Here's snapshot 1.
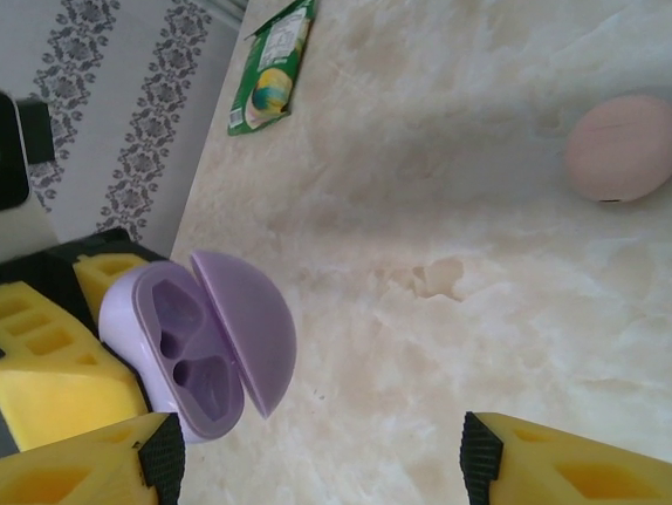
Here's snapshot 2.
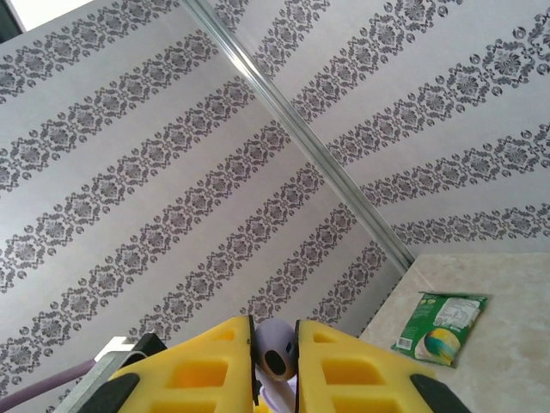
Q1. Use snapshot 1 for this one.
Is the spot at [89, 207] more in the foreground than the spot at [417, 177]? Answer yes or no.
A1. No

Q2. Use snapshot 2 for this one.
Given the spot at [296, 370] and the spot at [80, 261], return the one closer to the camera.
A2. Going with the spot at [296, 370].

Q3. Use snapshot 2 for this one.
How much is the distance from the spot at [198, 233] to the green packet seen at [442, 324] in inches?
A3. My estimate is 19.8 inches.

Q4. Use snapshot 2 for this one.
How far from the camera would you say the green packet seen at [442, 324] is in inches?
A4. Around 23.4 inches.

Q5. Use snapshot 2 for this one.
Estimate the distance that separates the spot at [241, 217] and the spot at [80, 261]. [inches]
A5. Approximately 13.1 inches.

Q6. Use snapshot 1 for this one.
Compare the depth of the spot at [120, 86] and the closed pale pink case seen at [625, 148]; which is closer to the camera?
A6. The closed pale pink case seen at [625, 148] is nearer the lens.

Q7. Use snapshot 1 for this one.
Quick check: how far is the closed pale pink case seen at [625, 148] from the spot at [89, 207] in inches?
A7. Somewhere around 26.9 inches.

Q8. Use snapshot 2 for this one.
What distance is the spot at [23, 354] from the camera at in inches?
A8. Looks like 23.1 inches.

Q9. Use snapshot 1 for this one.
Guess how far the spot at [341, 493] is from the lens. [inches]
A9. The depth is 11.8 inches.

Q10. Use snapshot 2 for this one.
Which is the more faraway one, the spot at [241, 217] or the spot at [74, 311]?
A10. The spot at [241, 217] is the more distant one.

